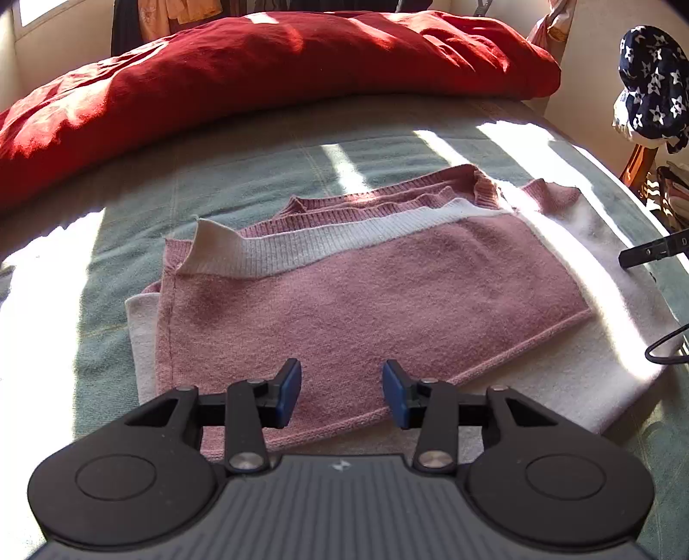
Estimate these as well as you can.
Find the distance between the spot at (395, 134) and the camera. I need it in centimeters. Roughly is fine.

roughly 39 cm

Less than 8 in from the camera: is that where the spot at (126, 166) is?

no

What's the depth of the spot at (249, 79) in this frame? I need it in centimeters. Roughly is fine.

roughly 37 cm

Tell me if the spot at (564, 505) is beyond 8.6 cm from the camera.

no

